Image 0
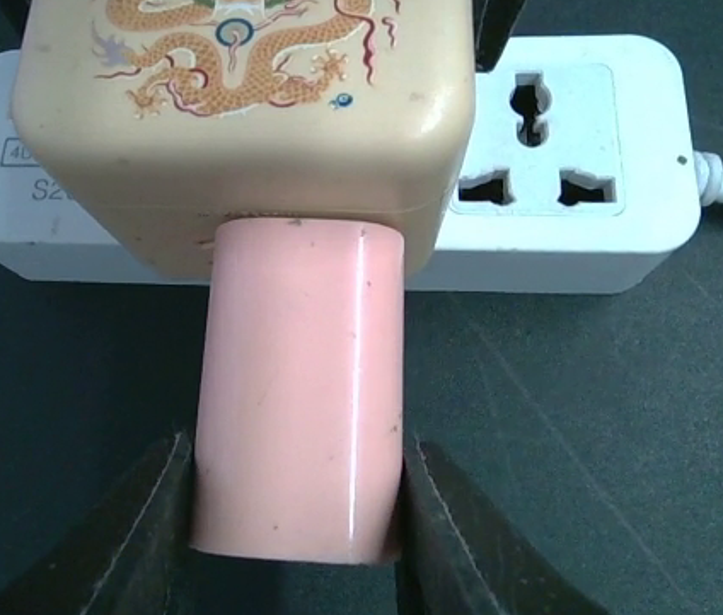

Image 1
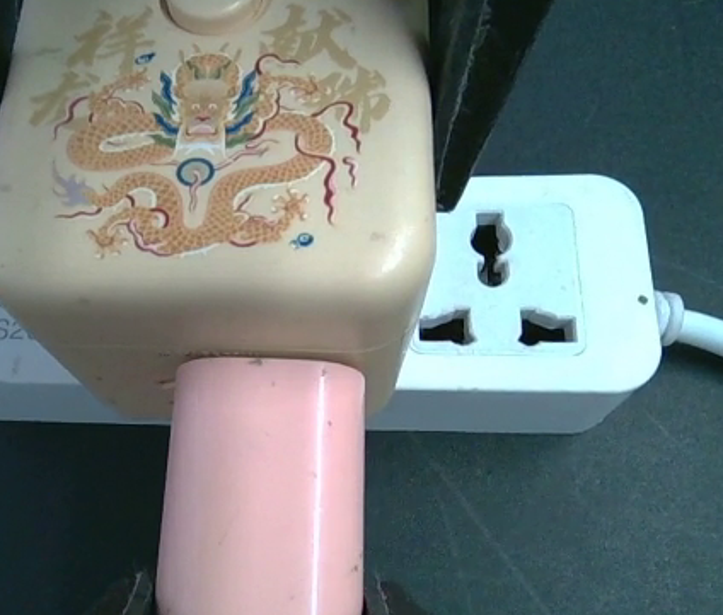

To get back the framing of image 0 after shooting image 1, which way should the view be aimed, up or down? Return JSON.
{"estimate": "down"}

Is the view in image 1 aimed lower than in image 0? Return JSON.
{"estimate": "no"}

